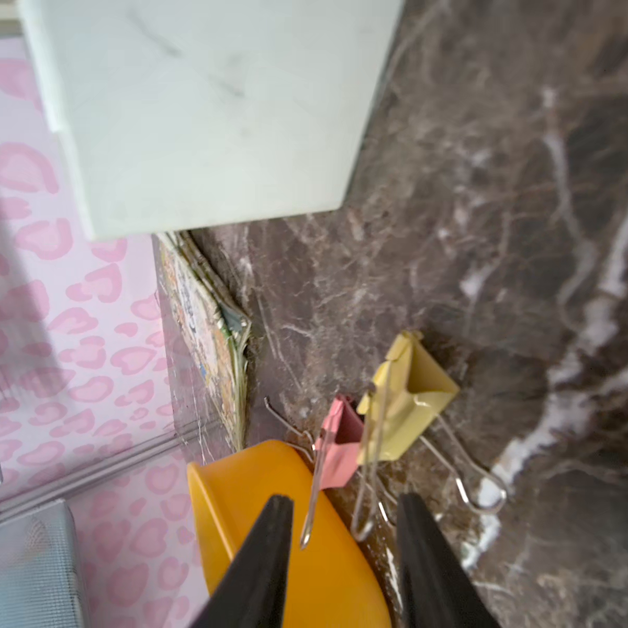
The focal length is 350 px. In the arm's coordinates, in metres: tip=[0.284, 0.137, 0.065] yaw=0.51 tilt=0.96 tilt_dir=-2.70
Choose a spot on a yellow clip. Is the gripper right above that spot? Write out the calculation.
Yellow clip: pixel (424, 389)
Where the gripper would land: (465, 434)
Gap right in the picture ≈ -0.009 m
Gap up in the picture ≈ 0.018 m
Picture right, in the arm's axes = (cos(yaw), sin(yaw)) = (cos(0.51), sin(0.51)) = (0.873, 0.488)
Picture up, in the arm's axes = (-sin(yaw), cos(yaw)) = (-0.488, 0.873)
Move = gap right · picture right + gap up · picture up = -0.009 · (0.873, 0.488) + 0.018 · (-0.488, 0.873) = (-0.017, 0.011) m
New position = tip + move = (0.284, 0.137) + (-0.017, 0.011) = (0.267, 0.148) m
Distance to move = √((-0.017)² + 0.011²) = 0.02025 m
Lined up (within 0.02 m)? 0.02025 ≥ 0.02, so no
